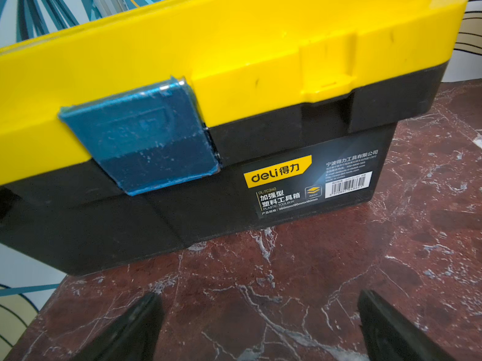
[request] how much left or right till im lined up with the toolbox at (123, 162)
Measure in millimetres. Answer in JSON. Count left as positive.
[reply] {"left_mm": 79}
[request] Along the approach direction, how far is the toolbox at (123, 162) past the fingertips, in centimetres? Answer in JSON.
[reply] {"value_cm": 4.9}
